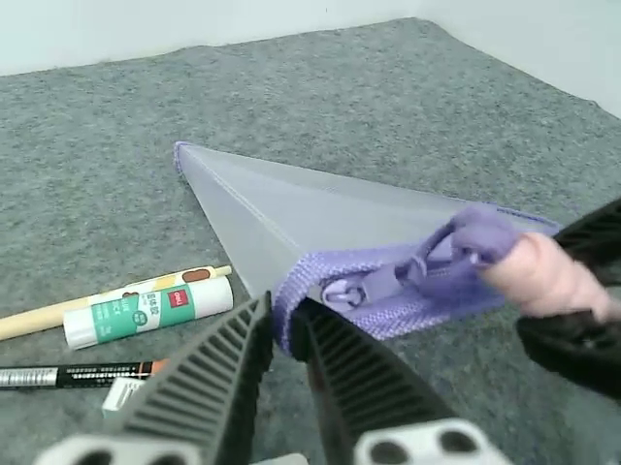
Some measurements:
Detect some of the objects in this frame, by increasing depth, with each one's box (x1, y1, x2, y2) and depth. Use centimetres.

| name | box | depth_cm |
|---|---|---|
| white eraser | [102, 377, 146, 418] | 19.1 |
| black marker pen | [0, 359, 167, 390] | 20.1 |
| white green glue stick | [63, 276, 233, 350] | 21.1 |
| beige pen | [0, 265, 232, 341] | 22.1 |

